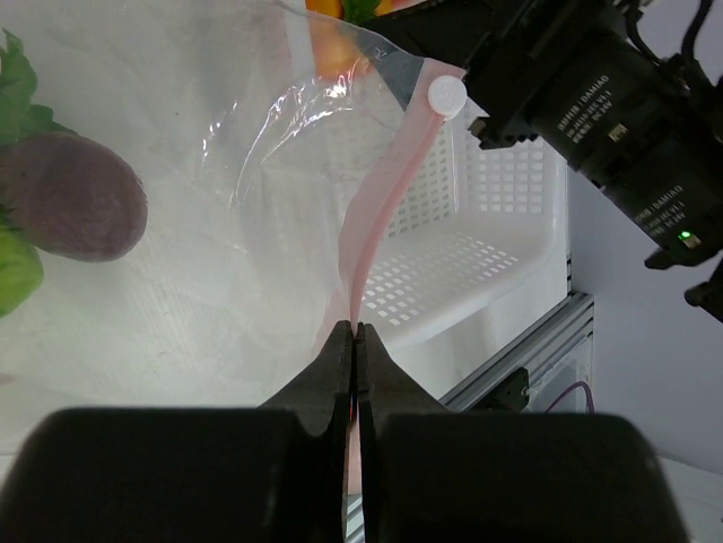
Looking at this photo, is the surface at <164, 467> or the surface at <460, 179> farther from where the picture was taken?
The surface at <460, 179>.

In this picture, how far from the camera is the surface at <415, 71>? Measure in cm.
22.7 centimetres.

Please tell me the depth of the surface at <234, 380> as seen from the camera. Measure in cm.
36.4 centimetres.

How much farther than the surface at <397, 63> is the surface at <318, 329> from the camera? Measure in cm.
17.0 centimetres.

